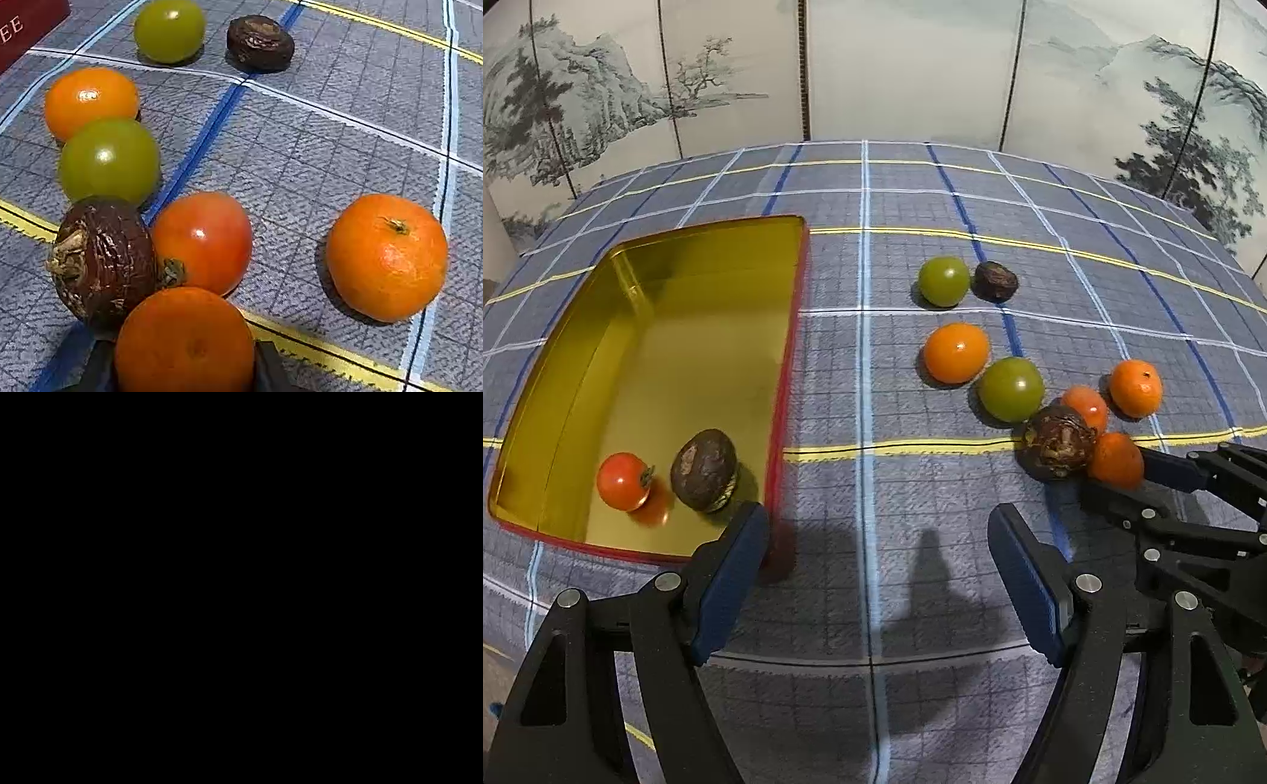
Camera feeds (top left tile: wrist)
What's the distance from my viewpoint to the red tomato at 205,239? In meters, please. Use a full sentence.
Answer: From the lens, the red tomato at 205,239 is about 0.122 meters away.
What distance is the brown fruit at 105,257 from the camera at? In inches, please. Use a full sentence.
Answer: The camera is separated from the brown fruit at 105,257 by 4.4 inches.
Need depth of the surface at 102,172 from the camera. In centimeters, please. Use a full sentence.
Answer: The range from the camera to the surface at 102,172 is 13.4 centimeters.
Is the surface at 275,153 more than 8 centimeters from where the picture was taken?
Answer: Yes.
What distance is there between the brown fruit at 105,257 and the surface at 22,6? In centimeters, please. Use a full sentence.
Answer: A string stretched from the brown fruit at 105,257 to the surface at 22,6 would measure 19.3 centimeters.
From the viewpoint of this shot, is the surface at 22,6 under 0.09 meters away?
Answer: No.
